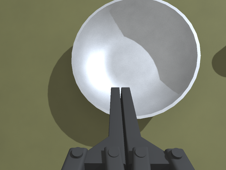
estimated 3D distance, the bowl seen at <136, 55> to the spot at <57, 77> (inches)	4.3
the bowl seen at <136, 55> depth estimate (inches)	10.7
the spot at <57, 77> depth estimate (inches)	11.3
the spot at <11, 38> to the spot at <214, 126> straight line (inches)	11.6
